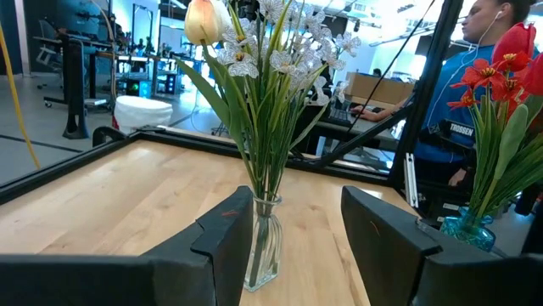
Operator: Which way should you move, and how far in each direction, so you point directly at the blue textured vase at column 464, row 228?
Robot: Right: 219mm and down: 138mm.
Operator: how far is the blue textured vase at column 464, row 228 in front of gripper along the direction its pointing
Robot: 184mm.
